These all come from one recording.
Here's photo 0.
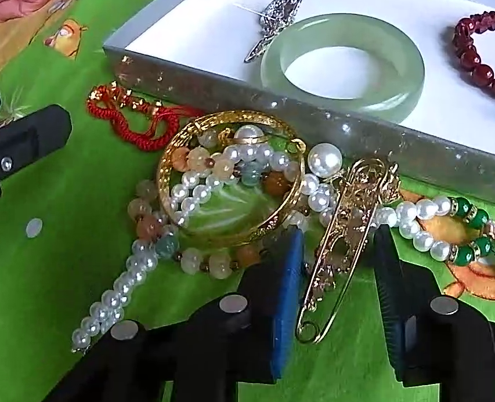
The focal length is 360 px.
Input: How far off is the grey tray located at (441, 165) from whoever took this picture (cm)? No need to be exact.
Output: 12
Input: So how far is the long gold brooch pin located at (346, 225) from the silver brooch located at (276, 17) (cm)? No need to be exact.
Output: 14
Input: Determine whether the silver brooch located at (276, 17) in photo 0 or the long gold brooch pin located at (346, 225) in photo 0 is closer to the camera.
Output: long gold brooch pin
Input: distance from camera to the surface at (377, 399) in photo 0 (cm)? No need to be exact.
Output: 10
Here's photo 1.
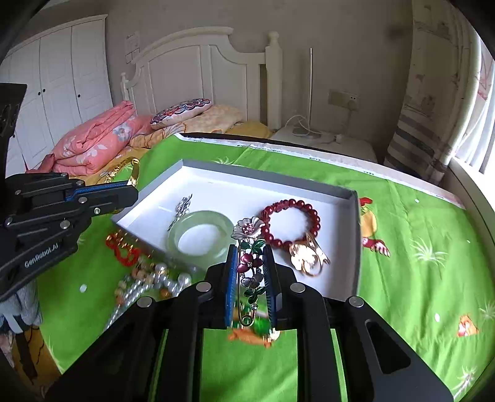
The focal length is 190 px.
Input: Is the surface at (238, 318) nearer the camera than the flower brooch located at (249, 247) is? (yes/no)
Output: no
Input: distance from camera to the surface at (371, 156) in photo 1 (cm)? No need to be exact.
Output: 72
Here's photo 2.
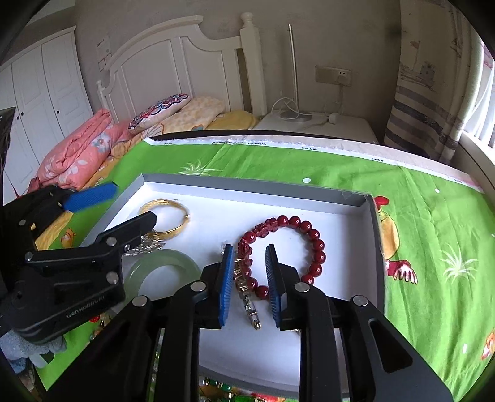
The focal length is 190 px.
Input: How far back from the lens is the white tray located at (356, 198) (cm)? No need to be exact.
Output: 16
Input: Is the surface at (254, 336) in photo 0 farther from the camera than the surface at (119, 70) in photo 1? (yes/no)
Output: no
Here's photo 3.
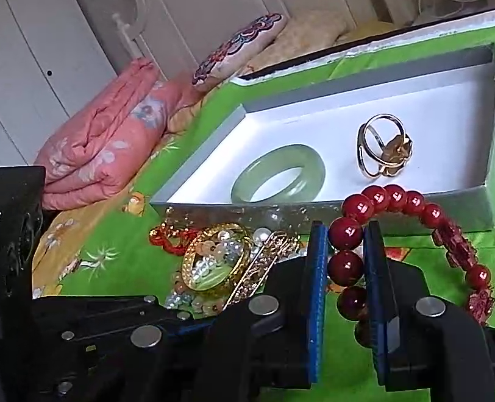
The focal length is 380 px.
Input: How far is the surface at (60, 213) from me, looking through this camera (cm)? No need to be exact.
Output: 141
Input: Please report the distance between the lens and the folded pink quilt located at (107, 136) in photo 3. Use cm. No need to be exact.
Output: 118
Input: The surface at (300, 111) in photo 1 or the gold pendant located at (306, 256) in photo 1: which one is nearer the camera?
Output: gold pendant located at (306, 256) in photo 1
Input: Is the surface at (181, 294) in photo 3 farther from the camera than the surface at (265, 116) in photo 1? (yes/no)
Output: no
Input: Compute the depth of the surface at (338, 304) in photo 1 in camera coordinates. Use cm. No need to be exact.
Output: 7
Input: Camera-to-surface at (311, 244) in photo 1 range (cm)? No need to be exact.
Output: 19
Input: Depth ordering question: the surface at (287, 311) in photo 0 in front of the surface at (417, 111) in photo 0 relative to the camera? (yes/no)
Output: yes
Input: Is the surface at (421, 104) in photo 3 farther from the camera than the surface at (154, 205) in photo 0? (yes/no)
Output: yes
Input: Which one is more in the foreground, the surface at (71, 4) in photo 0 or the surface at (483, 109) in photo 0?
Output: surface at (483, 109) in photo 0
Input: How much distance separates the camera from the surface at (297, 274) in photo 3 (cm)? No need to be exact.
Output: 10
